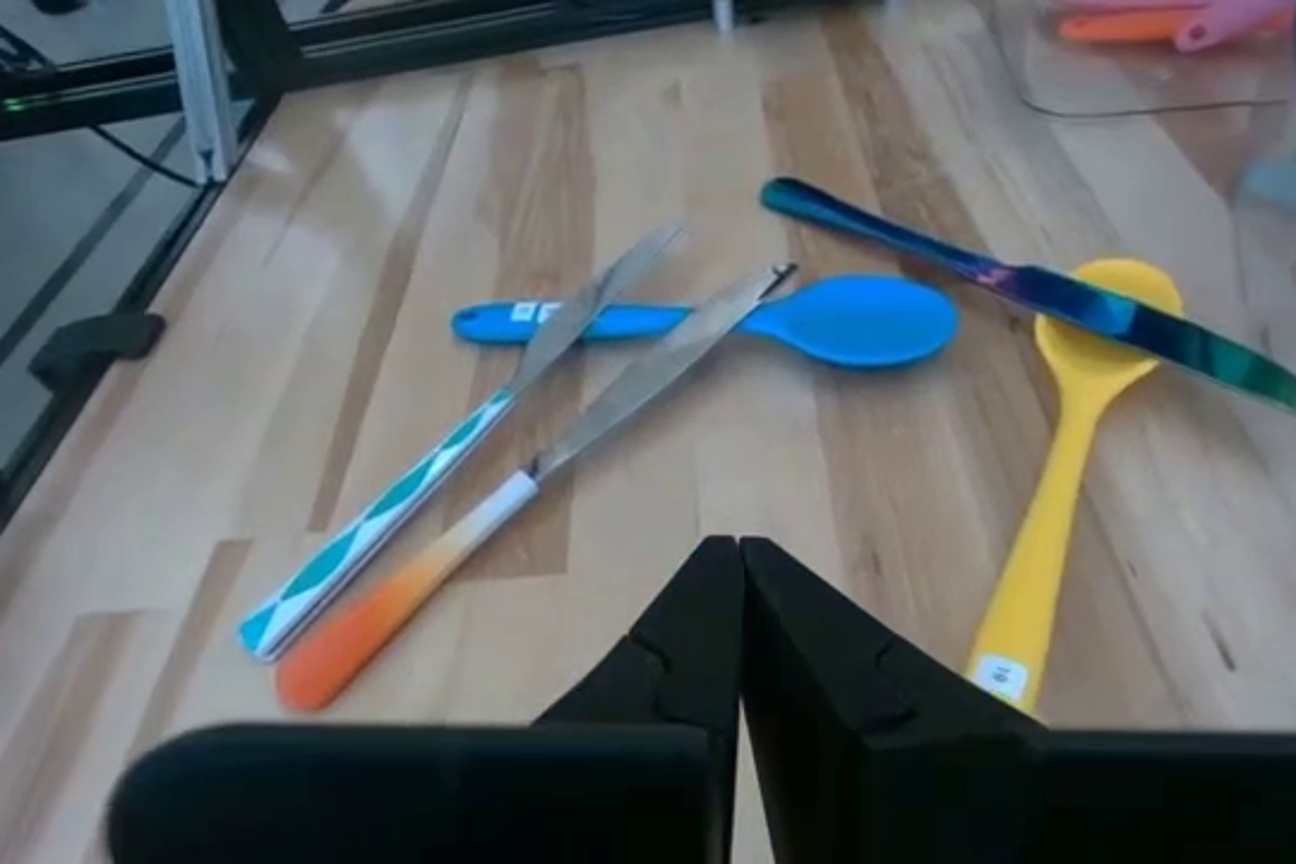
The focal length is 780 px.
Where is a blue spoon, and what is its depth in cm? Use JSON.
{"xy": [870, 322], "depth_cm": 28.6}
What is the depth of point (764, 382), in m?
0.291
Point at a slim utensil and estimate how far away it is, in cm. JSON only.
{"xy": [337, 649], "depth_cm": 24.2}
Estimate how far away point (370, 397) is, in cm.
32.1
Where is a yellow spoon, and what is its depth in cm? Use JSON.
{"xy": [1093, 368], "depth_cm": 25.7}
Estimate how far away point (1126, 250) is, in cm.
30.6
